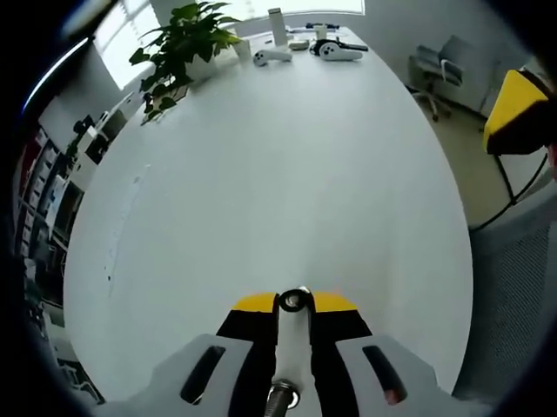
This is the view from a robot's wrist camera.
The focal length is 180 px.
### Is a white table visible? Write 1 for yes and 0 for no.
1

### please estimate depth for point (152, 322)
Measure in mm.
I'd say 170mm.

